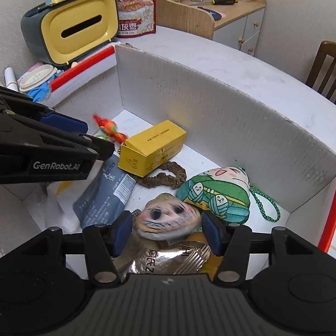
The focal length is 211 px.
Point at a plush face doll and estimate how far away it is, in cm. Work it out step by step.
Pixel: (168, 219)
Edges: (143, 209), (190, 233)
Apparent size = sqrt((190 - 143)^2 + (233 - 209)^2) = 53 px
Real size: about 4.3 cm
Depth = focal length * real size / apparent size = 211 * 4.3 / 53 = 17.1 cm
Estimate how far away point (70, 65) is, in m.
0.371
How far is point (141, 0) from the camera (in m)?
0.364
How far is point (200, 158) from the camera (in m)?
0.256
